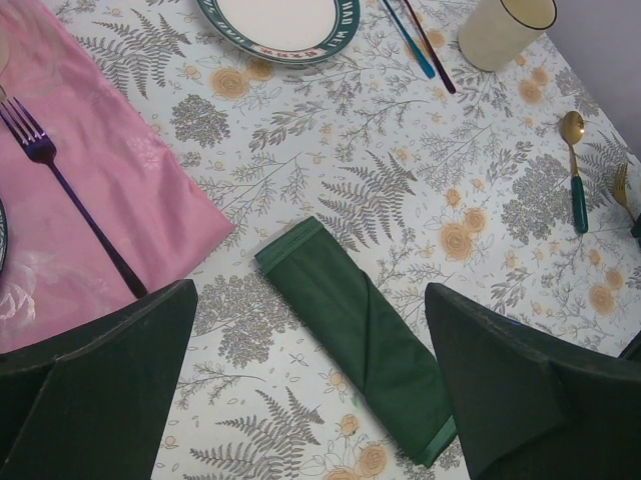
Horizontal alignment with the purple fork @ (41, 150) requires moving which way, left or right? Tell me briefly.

Left, I think.

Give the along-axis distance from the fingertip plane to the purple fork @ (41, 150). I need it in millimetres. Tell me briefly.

About 209 mm.

